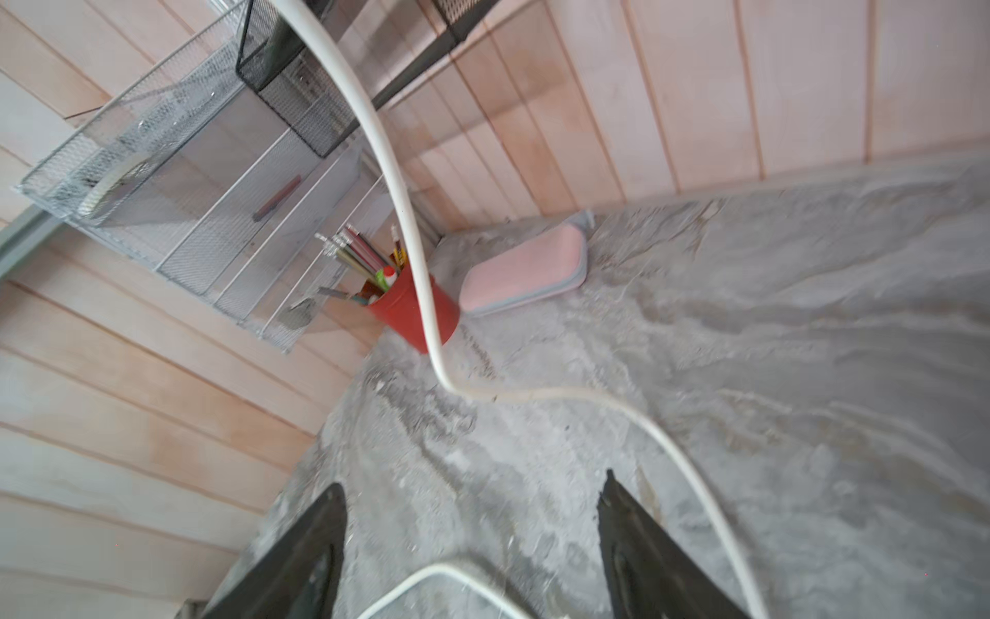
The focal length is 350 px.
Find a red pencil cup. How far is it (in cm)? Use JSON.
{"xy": [397, 308], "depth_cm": 45.4}
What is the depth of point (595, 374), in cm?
32.1
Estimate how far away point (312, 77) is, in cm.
49.6
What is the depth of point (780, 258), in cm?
27.4
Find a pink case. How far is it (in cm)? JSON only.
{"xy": [541, 269], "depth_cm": 39.8}
